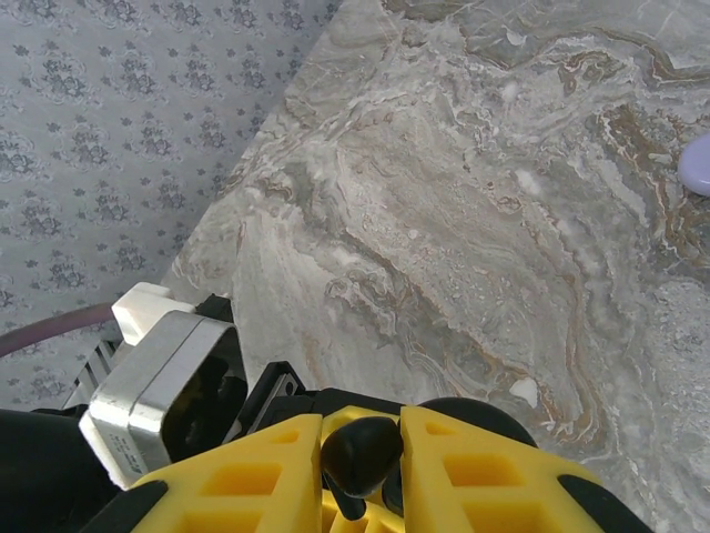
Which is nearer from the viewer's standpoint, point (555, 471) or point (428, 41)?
point (555, 471)

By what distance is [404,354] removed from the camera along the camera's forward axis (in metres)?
0.383

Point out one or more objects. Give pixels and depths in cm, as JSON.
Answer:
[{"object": "black earbud", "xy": [361, 453], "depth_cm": 8.1}]

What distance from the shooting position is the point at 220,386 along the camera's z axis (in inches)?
5.42

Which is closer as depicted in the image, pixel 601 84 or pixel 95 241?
pixel 601 84

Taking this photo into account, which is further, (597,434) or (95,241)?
(95,241)

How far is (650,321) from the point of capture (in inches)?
11.43

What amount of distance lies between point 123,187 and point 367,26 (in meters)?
0.420

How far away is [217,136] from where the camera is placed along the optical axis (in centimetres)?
68.7

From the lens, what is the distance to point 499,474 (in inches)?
2.76

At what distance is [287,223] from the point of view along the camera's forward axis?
1.775 feet

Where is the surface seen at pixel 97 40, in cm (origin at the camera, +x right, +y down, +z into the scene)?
(-32.5, -28.3, 53.6)

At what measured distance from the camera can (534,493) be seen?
58mm

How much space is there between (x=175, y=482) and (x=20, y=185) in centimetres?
63.6

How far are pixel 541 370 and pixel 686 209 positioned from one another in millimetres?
153

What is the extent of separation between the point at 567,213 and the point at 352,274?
0.209 m

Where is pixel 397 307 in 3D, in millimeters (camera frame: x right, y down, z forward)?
(39, 37, 406)

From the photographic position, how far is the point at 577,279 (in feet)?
1.073
